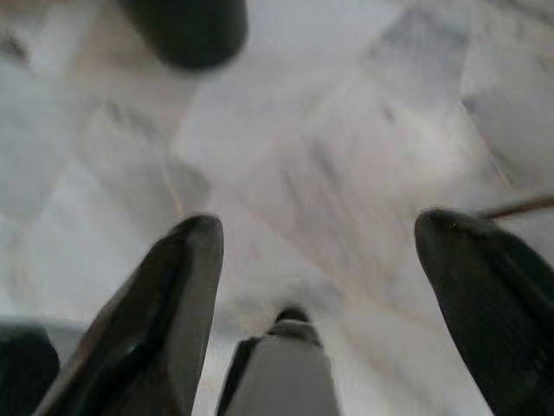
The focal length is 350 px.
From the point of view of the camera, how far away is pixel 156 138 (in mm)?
782

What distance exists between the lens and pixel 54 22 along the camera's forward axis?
0.87 m

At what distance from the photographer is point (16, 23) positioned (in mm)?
872

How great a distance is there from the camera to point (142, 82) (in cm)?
83.1

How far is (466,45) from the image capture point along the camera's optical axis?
80.2 centimetres

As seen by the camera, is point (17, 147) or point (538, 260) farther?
point (17, 147)

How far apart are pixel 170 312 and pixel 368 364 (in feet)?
2.24

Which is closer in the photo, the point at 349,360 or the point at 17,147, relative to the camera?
the point at 349,360

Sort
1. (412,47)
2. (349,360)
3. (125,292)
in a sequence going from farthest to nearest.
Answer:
(412,47) > (349,360) > (125,292)

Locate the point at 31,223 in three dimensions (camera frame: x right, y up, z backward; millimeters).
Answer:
(-526, -45, -761)

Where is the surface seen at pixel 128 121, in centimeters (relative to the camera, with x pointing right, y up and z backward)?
(-33.5, 18.4, -80.6)

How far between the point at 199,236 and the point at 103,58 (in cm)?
93.9

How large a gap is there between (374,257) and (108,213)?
556mm

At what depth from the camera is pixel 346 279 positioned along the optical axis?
68.0 centimetres

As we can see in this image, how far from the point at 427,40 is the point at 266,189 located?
0.50 metres

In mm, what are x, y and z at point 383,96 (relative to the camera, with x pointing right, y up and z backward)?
(235, 228, -760)

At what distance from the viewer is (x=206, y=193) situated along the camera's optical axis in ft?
2.39

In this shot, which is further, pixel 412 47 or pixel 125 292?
pixel 412 47

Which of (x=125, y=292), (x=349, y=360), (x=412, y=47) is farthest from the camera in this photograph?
(x=412, y=47)

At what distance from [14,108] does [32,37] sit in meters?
0.18

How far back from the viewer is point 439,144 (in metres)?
0.74

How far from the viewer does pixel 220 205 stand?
719 mm

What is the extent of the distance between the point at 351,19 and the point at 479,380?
883mm
